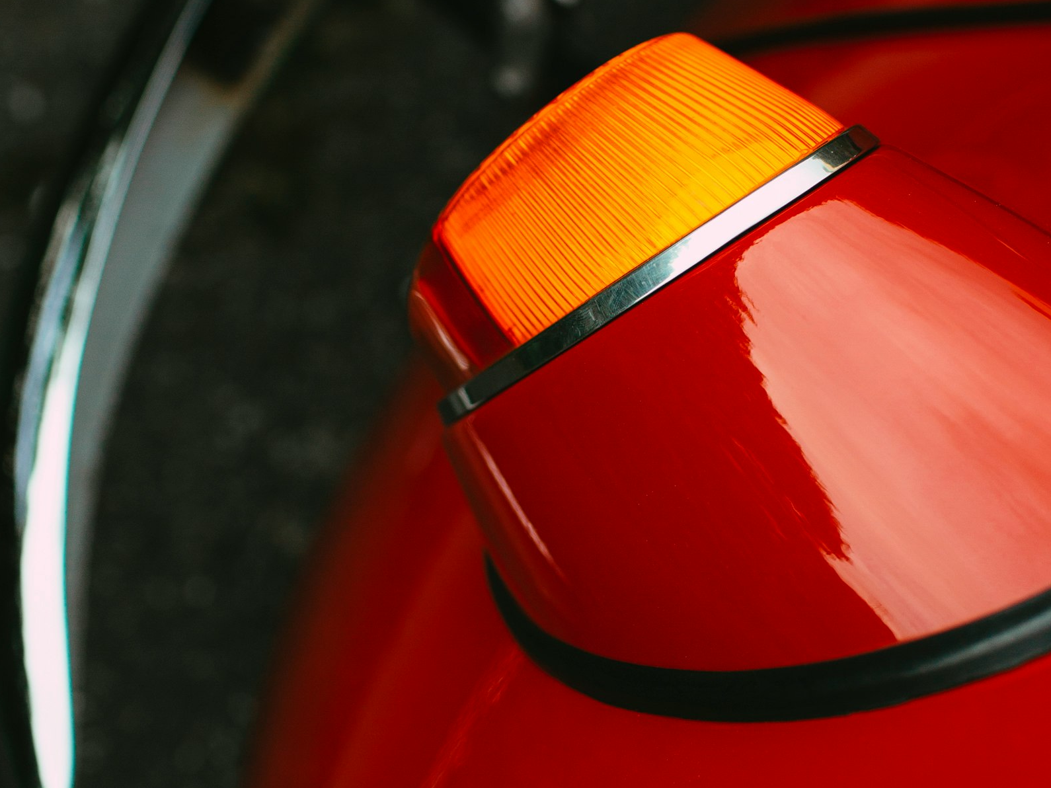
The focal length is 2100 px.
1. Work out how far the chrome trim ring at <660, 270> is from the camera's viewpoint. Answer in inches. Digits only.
14.0
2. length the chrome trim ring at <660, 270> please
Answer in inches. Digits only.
3.4
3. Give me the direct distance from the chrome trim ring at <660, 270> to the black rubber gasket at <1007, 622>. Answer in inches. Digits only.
3.3
